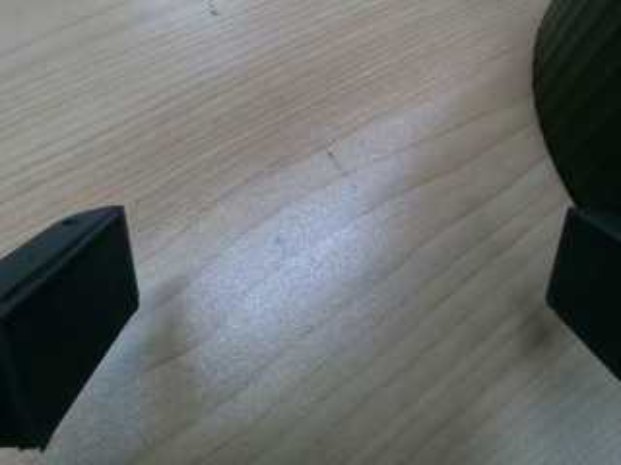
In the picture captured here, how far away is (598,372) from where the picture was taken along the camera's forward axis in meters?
0.109

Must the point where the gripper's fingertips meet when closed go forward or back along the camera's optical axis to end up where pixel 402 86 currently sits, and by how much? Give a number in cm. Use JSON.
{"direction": "forward", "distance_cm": 3.1}

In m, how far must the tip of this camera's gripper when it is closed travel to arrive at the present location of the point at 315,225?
0.015

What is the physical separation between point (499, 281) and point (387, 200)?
0.039 metres

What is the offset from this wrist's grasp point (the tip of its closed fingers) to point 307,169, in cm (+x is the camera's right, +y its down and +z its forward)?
(-1.3, -2.1, 1.7)

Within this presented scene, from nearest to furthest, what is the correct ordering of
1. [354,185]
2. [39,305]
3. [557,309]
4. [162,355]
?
[39,305] < [557,309] < [162,355] < [354,185]

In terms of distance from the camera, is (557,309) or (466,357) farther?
(466,357)

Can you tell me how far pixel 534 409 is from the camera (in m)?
0.105

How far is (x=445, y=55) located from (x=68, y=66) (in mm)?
128

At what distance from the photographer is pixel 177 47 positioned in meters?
0.144

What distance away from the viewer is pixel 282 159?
129 millimetres

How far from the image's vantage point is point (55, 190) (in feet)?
0.399

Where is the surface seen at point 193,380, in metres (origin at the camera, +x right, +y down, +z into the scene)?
(-0.029, 0.037, 0.104)

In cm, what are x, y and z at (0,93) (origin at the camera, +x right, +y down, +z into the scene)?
(-9.7, -4.4, 13.3)

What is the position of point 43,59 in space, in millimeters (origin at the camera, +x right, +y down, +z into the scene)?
(-88, -57, 139)

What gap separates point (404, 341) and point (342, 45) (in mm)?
103

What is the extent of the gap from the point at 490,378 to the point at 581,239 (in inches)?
1.86

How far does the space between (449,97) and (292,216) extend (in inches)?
2.73

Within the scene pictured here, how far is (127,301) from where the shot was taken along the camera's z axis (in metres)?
0.084

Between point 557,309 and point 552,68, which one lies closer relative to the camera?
point 557,309

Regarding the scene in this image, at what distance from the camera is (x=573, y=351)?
11.1 centimetres

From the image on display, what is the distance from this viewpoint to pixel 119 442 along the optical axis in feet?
0.323

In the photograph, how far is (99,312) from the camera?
0.075m

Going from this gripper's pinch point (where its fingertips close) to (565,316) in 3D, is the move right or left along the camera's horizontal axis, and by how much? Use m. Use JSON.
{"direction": "right", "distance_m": 0.040}

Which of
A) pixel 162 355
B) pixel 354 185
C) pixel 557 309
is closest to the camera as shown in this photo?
pixel 557 309

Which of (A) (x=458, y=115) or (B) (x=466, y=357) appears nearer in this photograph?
(B) (x=466, y=357)

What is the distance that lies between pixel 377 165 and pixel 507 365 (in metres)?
0.067
